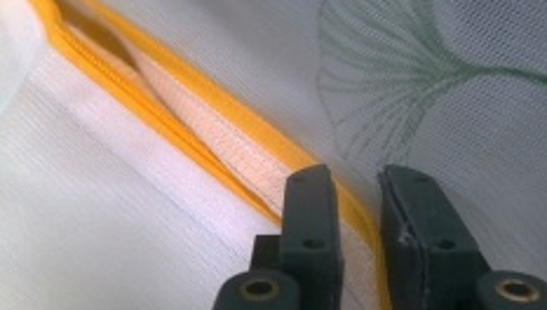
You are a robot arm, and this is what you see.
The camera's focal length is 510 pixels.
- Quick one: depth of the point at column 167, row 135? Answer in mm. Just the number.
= 146
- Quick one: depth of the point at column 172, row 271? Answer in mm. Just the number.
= 139
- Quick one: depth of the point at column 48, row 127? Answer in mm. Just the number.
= 168
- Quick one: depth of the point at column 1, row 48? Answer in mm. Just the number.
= 181
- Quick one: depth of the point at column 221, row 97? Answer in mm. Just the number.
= 141
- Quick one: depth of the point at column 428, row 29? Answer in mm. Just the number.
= 118
